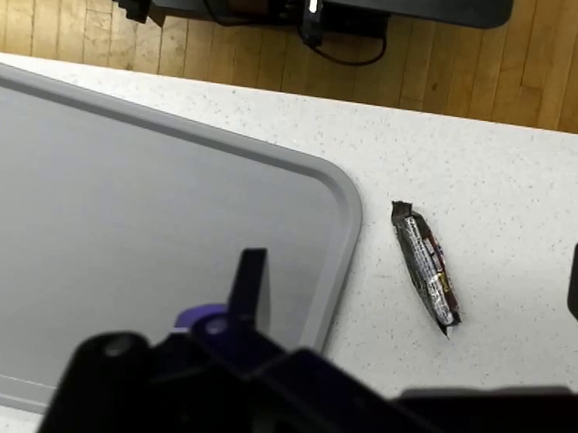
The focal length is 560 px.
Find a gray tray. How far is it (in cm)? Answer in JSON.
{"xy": [75, 206], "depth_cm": 51.3}
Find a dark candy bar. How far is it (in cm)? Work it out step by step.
Position in the image: (417, 241)
Opposite edges: (405, 202), (447, 327)
Apparent size = sqrt((447 - 405)^2 + (327 - 202)^2) = 132 px
Physical size: about 12.6 cm
Depth = focal length * physical size / apparent size = 560 * 12.6 / 132 = 53.5 cm
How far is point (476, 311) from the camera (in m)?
0.556
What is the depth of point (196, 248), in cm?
52.6
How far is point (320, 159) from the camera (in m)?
0.508
